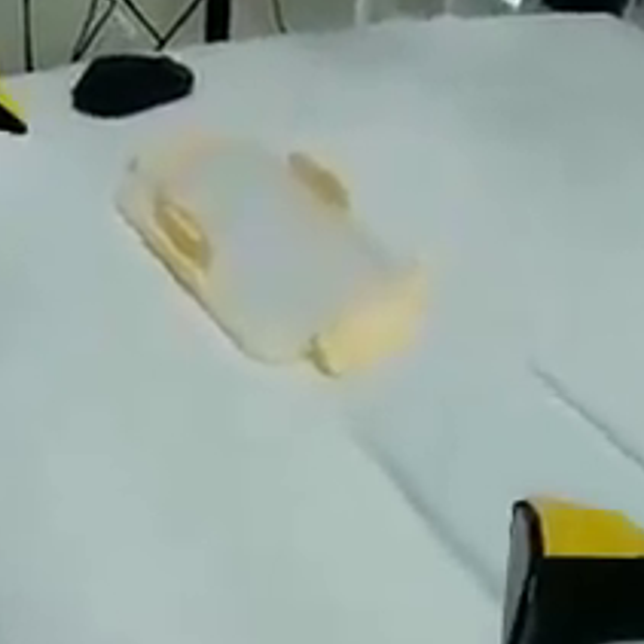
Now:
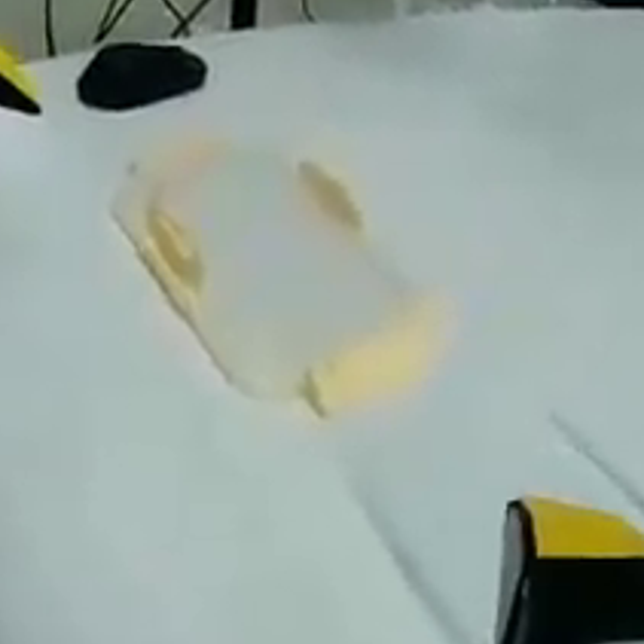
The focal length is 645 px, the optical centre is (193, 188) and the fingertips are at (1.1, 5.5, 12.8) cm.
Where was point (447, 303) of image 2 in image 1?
[432, 274]
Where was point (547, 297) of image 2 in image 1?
[525, 269]
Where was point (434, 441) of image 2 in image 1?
[431, 393]
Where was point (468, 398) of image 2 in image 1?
[459, 356]
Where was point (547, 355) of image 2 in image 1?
[529, 319]
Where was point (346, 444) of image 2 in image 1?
[350, 399]
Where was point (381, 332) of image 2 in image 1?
[374, 301]
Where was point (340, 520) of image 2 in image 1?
[352, 463]
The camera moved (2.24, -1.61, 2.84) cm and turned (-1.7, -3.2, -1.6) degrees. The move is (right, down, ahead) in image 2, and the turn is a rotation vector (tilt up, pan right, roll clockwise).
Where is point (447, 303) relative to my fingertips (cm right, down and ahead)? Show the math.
In image 1: (432, 274)
Lens distortion: too large to triangulate
Estimated depth ≈ 31.2 cm
Right of the camera ≈ 13.1 cm
Down from the camera ≈ 6.0 cm
From the fingertips = (right, down, depth) - fingertips = (13.1, 6.0, 31.2) - (1.1, 5.5, 12.8) = (12.0, 0.5, 18.4) cm
Between the fingers? no
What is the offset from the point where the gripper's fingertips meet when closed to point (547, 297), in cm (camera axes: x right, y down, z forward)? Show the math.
In image 1: (525, 269)
Lens distortion: too large to triangulate
Estimated depth ≈ 31.4 cm
Right of the camera ≈ 19.5 cm
Down from the camera ≈ 6.0 cm
From the fingertips = (right, down, depth) - fingertips = (19.5, 6.0, 31.4) - (1.1, 5.5, 12.8) = (18.4, 0.5, 18.6) cm
Between the fingers? no
